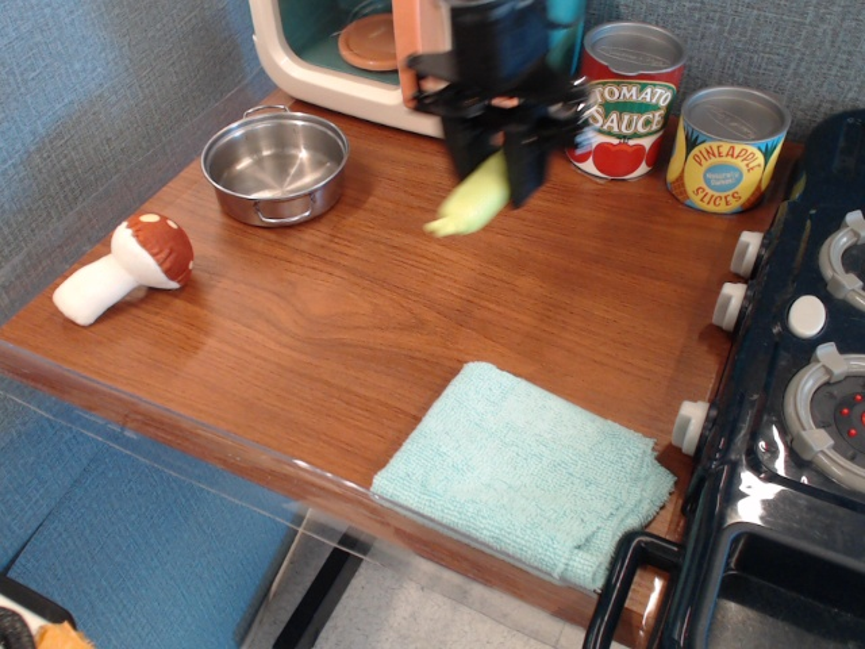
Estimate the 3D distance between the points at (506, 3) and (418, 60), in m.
0.075
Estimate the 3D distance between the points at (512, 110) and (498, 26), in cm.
5.2
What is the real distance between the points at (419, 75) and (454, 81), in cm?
3.1
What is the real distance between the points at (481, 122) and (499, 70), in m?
0.040
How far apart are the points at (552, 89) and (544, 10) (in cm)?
4.0
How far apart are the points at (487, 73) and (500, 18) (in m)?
0.029
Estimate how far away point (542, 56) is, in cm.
39.4
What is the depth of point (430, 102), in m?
0.420
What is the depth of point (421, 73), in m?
0.407
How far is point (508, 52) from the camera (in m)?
0.367
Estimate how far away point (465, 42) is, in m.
0.371
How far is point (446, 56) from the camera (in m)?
0.409
